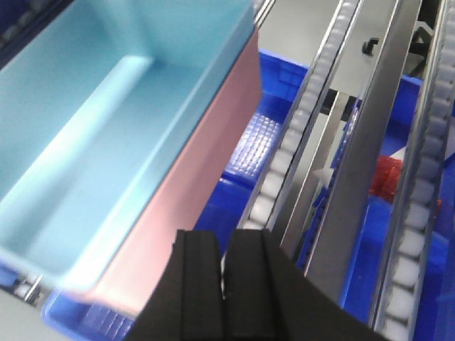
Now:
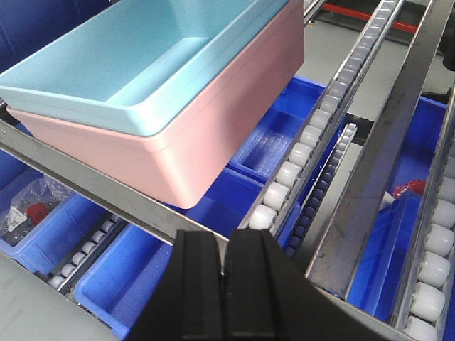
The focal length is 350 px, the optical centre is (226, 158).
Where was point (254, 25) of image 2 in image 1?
[203, 102]
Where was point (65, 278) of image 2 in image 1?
[31, 286]
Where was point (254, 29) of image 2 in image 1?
[203, 105]
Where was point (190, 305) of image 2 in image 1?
on the gripper
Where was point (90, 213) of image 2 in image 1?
hidden
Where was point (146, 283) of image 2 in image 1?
hidden
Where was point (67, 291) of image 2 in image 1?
[34, 299]
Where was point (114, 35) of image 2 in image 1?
[36, 81]
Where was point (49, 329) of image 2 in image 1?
[24, 323]
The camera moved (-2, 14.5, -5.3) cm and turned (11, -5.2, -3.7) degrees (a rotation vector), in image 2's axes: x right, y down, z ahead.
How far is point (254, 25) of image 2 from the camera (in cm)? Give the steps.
In image 1: (203, 102)
Lens distortion: small
With the camera's turn undone = (203, 102) rotated by (-11, 5.2, 3.7) degrees = (236, 169)
Shift in y = 169 - 25 = 144 px
Pixels from centre = 169 - 158 = 11 px
Depth = (focal length · move down - pixels from centre · move ahead) / shift = (350 · 14.5 - 11 · (-5.3)) / 144 = (5075 - (-58.3)) / 144 = 5133.3 / 144 = 35.6 cm
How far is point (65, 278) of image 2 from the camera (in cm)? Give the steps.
In image 1: (31, 286)
Lens distortion: small
With the camera's turn undone = (31, 286) rotated by (-11, 5.2, 3.7) degrees = (45, 347)
Shift in y = 347 - 278 = 69 px
Pixels from centre = 347 - 158 = 189 px
Depth = (focal length · move down - pixels from centre · move ahead) / shift = (350 · 14.5 - 189 · (-5.3)) / 69 = (5075 - (-1001.7)) / 69 = 6076.7 / 69 = 88.1 cm
